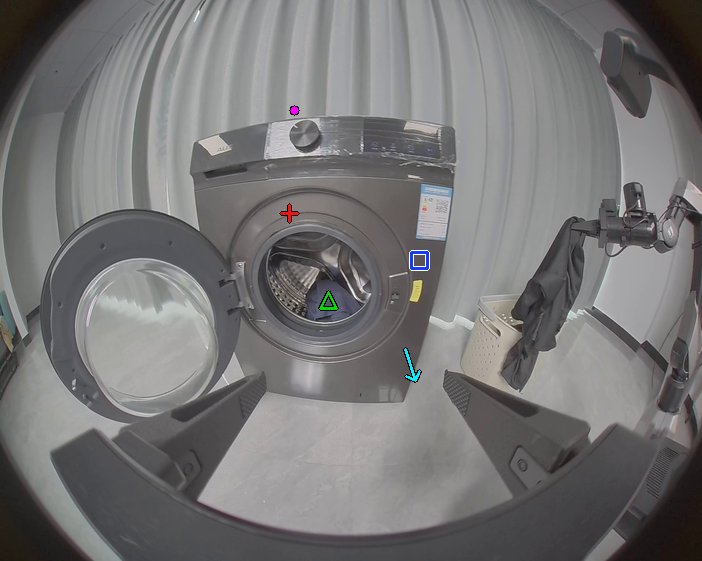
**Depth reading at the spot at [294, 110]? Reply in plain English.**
Maybe 668 millimetres.

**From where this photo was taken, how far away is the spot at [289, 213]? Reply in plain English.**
The depth is 380 millimetres.

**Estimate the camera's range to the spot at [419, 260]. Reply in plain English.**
It's roughly 394 millimetres from the lens.

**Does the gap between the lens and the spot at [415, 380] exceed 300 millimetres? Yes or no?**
Yes.

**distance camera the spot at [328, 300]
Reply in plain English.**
The depth is 611 millimetres.

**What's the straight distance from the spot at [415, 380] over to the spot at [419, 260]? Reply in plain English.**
Straight line: 589 millimetres.

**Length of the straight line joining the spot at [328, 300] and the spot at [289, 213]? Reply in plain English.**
Around 317 millimetres.

